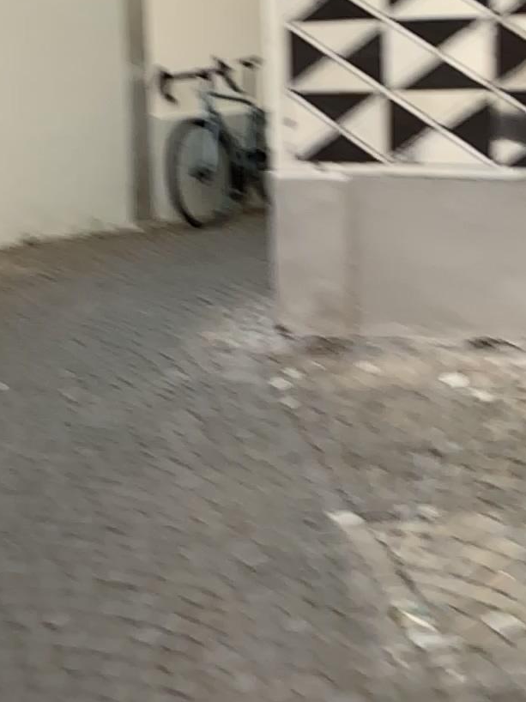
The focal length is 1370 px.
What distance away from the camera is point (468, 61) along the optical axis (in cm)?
485

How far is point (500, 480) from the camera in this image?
3.98m

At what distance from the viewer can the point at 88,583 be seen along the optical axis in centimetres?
342

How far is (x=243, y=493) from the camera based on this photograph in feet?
13.1

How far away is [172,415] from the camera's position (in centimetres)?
460

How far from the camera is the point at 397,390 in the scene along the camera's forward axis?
4.78m
